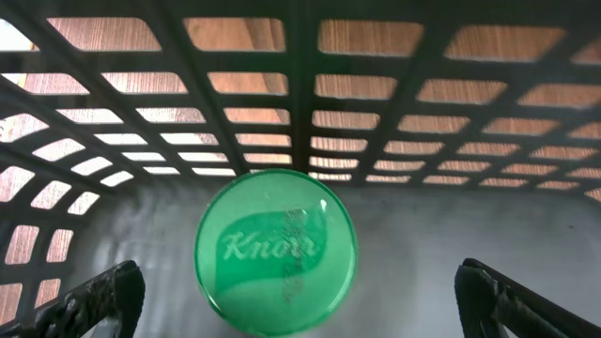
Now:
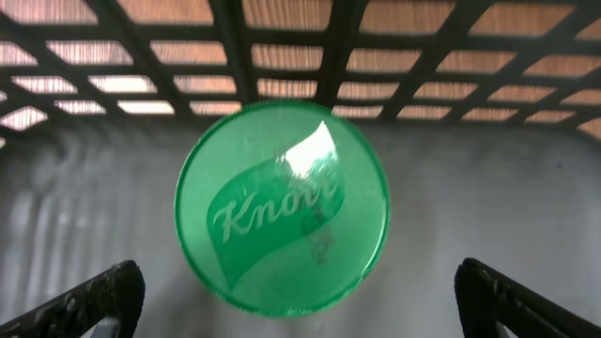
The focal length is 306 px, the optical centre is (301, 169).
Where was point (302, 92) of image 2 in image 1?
[346, 165]
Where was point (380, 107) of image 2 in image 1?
[408, 176]
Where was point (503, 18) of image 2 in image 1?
[507, 124]
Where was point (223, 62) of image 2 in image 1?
[287, 145]
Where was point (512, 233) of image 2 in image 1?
[531, 289]
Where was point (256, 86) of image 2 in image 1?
[309, 161]
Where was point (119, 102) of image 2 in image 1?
[193, 168]
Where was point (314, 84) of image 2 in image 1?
[355, 160]
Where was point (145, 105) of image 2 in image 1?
[213, 170]
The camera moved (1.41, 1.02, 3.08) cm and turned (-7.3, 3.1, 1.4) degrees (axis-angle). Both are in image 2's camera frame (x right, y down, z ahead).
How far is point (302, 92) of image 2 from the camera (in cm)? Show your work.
In image 1: (346, 165)
Lens distortion: small
Without the rotation = (346, 165) rotated by (7.3, -3.1, -1.4) degrees = (329, 125)
Disparity in y = 125 − 92 = 33 px
Pixels from centre = 125 − 169 = -44 px
Depth = (focal length × move down − pixels from centre × move ahead) ÷ disparity = (306 × 1.02 − (-44) × 3.08) ÷ 33 = (312.12 − (-135.52)) ÷ 33 = 447.64 ÷ 33 = 13.6 cm
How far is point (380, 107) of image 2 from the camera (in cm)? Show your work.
In image 1: (408, 176)
Lens distortion: small
Without the rotation = (408, 176) rotated by (7.3, -3.1, -1.4) degrees = (390, 135)
Disparity in y = 135 − 107 = 28 px
Pixels from centre = 135 − 169 = -34 px
Depth = (focal length × move down − pixels from centre × move ahead) ÷ disparity = (306 × 1.02 − (-34) × 3.08) ÷ 28 = (312.12 − (-104.72)) ÷ 28 = 416.84 ÷ 28 = 14.9 cm
